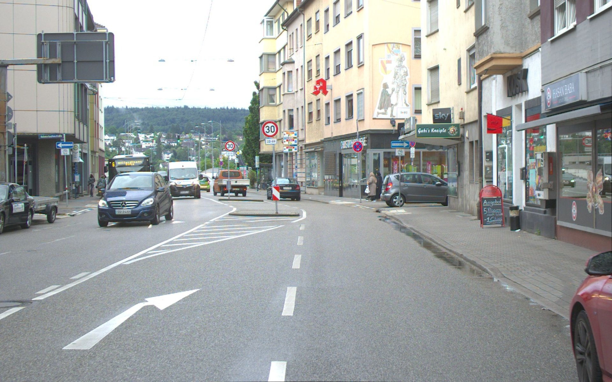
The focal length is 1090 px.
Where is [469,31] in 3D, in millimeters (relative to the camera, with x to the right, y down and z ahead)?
(5899, -5519, 39061)

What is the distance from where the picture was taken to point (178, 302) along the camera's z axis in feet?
42.9

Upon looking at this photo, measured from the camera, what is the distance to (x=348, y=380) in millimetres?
8224

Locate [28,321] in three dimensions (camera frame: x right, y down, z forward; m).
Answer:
(-2.82, 1.37, 11.18)

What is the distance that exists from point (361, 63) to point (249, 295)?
53.2 metres

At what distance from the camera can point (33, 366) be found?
8.58 meters

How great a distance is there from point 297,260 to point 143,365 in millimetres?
10669

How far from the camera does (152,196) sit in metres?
33.3

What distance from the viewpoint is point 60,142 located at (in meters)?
57.0

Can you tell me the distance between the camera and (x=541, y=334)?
1059 cm

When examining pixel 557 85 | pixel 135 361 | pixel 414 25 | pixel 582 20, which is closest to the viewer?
pixel 135 361

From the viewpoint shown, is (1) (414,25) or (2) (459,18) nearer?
(2) (459,18)

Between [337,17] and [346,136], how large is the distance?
389 inches

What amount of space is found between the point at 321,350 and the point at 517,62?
1875 cm

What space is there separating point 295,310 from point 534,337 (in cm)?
281

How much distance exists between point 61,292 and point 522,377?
7.36 m

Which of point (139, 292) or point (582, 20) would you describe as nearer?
point (139, 292)

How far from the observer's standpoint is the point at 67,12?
55086 millimetres

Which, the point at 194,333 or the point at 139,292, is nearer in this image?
the point at 194,333

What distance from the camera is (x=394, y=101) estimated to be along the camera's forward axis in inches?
2362

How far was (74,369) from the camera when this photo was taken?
855 centimetres

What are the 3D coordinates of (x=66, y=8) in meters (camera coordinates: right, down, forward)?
(-11.96, -8.95, 55.08)

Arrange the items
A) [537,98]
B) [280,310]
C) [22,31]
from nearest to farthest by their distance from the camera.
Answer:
[280,310] → [537,98] → [22,31]
